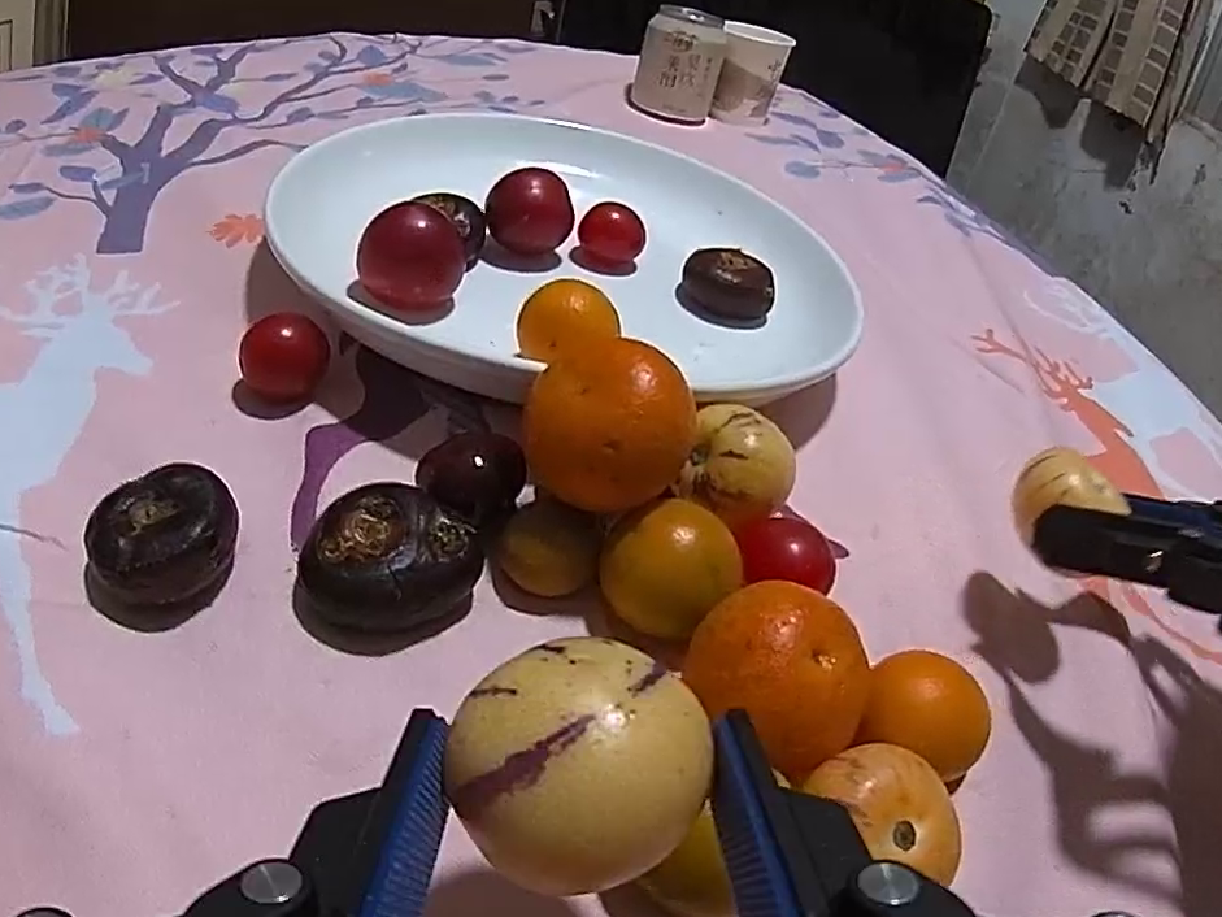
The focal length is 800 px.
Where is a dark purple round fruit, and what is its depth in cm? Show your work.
Location: (475, 474)
Endpoints: (438, 444), (516, 498)
Size in pixels = √((516 - 438)² + (498 - 444)²) = 95 px
Physical size ≈ 2.7 cm
Depth = focal length · physical size / size in pixels = 800 · 2.7 / 95 = 22.7 cm
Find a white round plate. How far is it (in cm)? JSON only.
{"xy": [339, 181], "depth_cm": 33.2}
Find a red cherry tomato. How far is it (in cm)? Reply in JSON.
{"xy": [281, 351], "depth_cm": 24.2}
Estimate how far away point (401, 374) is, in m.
0.271
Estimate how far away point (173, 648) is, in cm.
18.3
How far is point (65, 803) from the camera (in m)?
0.146
